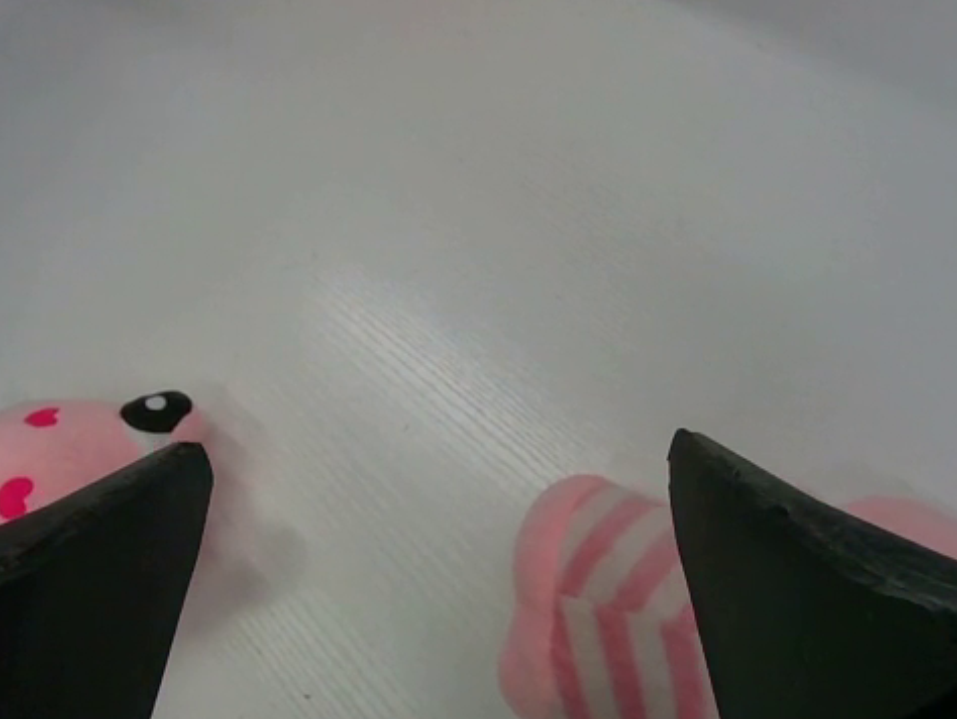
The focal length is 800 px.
If the pink plush toy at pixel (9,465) switched sides relative to the gripper, would it end up on the camera's left?
Answer: no
If you guide a person facing the camera toward the pink plush toy by clock directions, with 12 straight ahead, is it closer to 3 o'clock or 9 o'clock?
Answer: 3 o'clock
